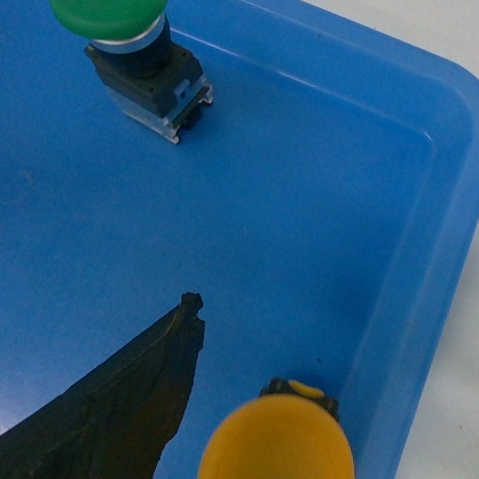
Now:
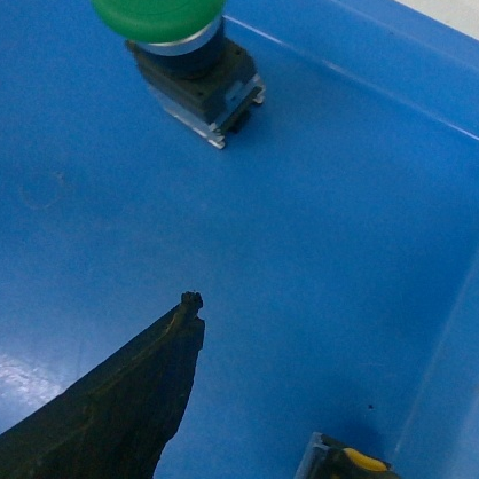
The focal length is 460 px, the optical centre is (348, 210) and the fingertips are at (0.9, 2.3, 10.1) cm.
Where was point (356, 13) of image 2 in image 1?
[289, 20]
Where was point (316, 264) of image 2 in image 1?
[267, 243]
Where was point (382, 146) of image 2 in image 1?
[320, 135]
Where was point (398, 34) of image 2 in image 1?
[325, 36]
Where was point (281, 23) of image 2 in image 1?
[227, 34]
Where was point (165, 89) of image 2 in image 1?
[122, 90]
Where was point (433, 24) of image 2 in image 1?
[356, 26]
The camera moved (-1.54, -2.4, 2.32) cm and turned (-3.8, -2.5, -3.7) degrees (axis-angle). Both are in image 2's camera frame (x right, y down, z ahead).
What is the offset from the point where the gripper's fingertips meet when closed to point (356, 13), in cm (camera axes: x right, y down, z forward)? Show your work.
Match in image 1: (289, 20)
Lens distortion: small
With the camera's turn undone = (289, 20) rotated by (3.8, 2.5, 3.7) degrees = (321, -19)
Shift in x = 321 - 356 = -35 px
Pixels from centre = 321 - 348 = -27 px
Depth = (focal length × move right - pixels from centre × move ahead) / shift = (460 × (-1.54) - (-27) × 2.32) / (-35) = (-708.4 - (-62.64)) / (-35) = -645.76 / (-35) = 18.5 cm
Right of the camera = (x - centre x) × depth / focal length = (356 - 348) × 18.5 / 460 = 0.3 cm
Down from the camera = (y - centre y) × depth / focal length = (13 - 210) × 18.5 / 460 = -7.9 cm
From the fingertips = (right, down, depth) - fingertips = (0.3, -7.9, 18.5) - (0.9, 2.3, 10.1) = (-0.6, -10.2, 8.4) cm
Between the fingers? no
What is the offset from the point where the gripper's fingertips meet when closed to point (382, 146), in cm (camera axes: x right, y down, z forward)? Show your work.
Match in image 1: (320, 135)
Lens distortion: small
With the camera's turn undone = (320, 135) rotated by (3.8, 2.5, 3.7) degrees = (346, 102)
Shift in y = 102 - 146 = -44 px
Pixels from centre = 102 - 210 = -108 px
Depth = (focal length × move down - pixels from centre × move ahead) / shift = (460 × (-2.4) - (-108) × 2.32) / (-44) = (-1104 - (-250.56)) / (-44) = -853.44 / (-44) = 19.4 cm
Right of the camera = (x - centre x) × depth / focal length = (382 - 348) × 19.4 / 460 = 1.4 cm
Down from the camera = (y - centre y) × depth / focal length = (146 - 210) × 19.4 / 460 = -2.7 cm
From the fingertips = (right, down, depth) - fingertips = (1.4, -2.7, 19.4) - (0.9, 2.3, 10.1) = (0.5, -5.0, 9.3) cm
Between the fingers? no
